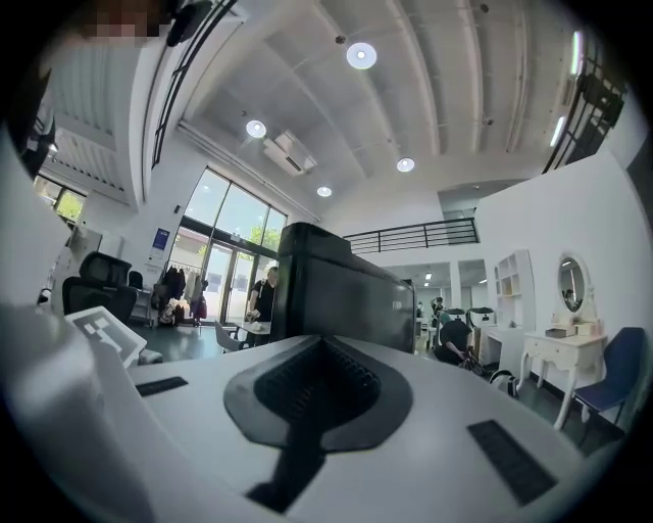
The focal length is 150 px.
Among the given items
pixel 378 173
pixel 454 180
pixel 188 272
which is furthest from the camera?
pixel 378 173

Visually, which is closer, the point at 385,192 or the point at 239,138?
the point at 239,138

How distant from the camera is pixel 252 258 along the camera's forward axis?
4888mm

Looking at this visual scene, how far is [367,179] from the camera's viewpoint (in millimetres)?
5546

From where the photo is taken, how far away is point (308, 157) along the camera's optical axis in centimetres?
435.6

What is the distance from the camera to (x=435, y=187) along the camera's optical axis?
4.083 m

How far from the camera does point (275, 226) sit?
5668 mm

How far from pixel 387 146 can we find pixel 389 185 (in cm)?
134.9

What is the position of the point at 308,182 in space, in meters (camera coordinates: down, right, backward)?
(-3.077, -0.673, -5.798)

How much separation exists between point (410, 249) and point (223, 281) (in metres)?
5.627

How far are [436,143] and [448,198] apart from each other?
1.802 meters

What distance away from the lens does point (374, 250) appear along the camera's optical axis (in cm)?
503.2

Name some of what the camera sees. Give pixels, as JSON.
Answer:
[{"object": "white dressing table", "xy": [566, 351]}, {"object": "blue sign", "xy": [161, 238]}]

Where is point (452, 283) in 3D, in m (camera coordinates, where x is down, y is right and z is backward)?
(0.658, 3.393, -3.399)

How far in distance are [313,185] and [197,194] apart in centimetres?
420.7

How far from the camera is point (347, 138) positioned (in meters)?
4.028

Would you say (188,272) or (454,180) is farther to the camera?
(454,180)

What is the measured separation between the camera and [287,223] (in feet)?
19.714
